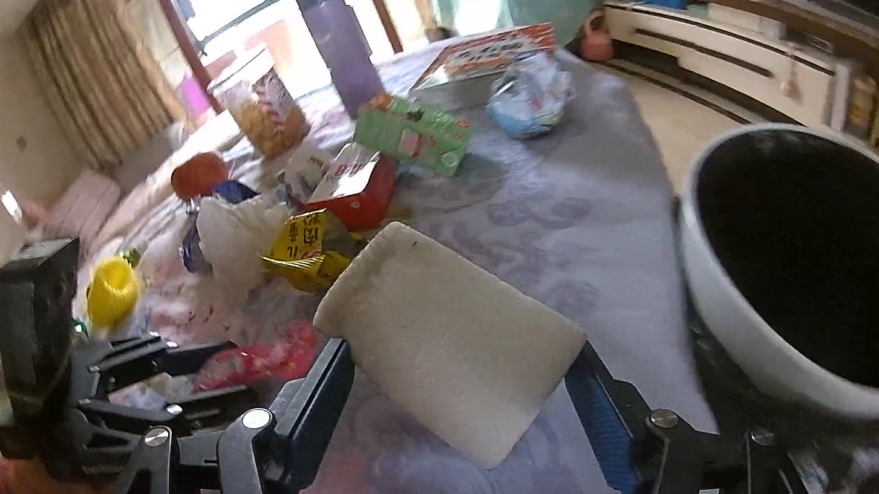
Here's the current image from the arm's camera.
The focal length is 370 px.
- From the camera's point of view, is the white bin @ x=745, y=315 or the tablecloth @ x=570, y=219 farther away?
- the tablecloth
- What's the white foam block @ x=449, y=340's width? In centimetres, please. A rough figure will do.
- roughly 5 cm
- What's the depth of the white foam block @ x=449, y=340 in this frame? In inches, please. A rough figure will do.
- roughly 4 in
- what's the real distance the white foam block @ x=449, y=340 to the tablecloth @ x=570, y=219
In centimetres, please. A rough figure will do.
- roughly 11 cm
